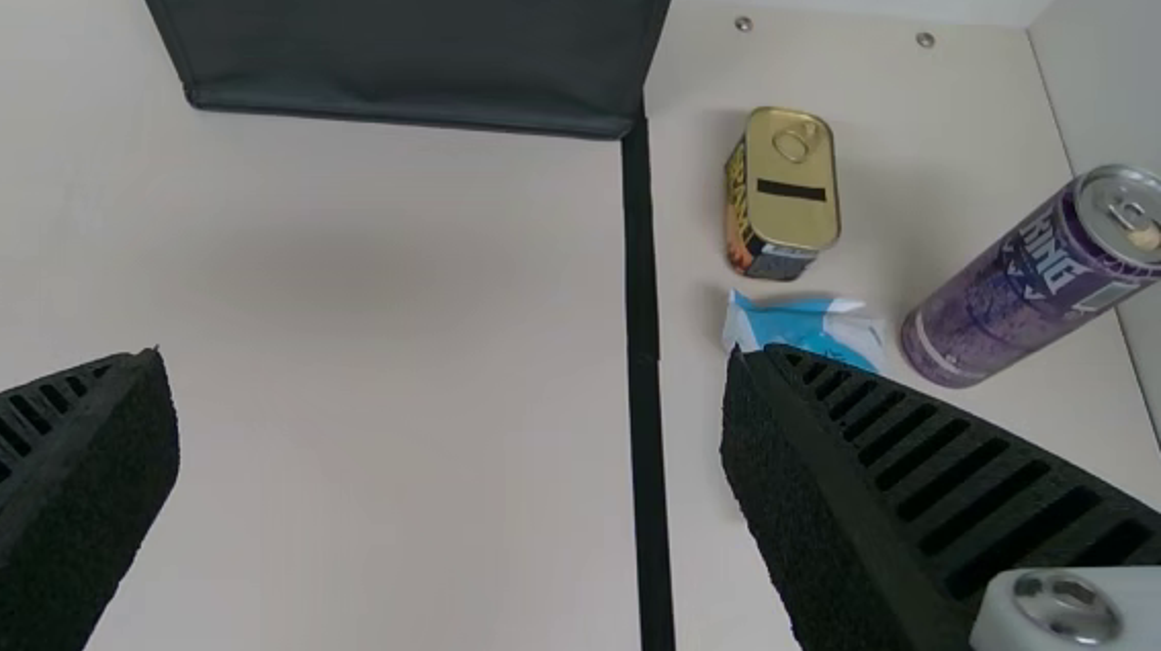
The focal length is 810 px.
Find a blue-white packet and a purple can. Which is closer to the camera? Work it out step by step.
Blue-white packet: pixel (809, 326), depth ≈ 43.7 cm
Purple can: pixel (1026, 283), depth ≈ 38.5 cm
Depths: 38.5 < 43.7
Answer: purple can
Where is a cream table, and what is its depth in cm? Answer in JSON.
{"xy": [404, 545], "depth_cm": 41.7}
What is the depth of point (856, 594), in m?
0.074
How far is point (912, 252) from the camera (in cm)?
51.8
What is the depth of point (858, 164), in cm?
54.5
